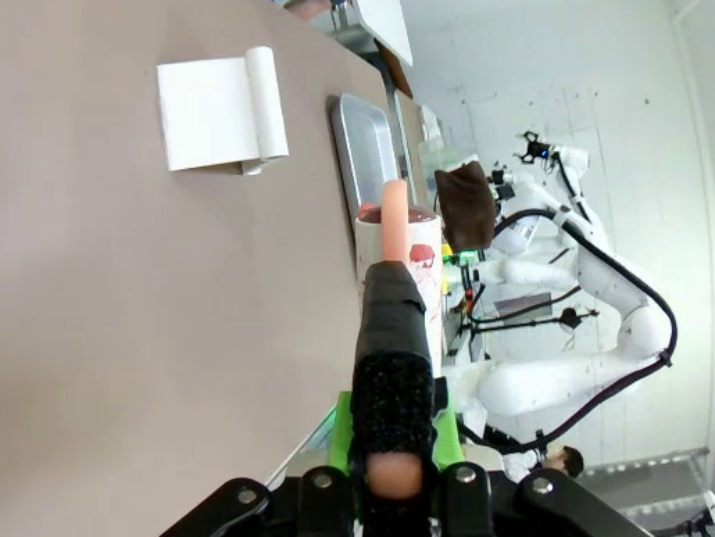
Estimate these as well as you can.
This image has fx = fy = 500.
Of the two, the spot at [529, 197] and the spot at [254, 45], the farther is the spot at [529, 197].
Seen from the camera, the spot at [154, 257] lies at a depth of forty centimetres.
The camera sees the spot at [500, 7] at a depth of three hundred thirty-three centimetres.
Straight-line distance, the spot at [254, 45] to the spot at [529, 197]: seventy-eight centimetres.
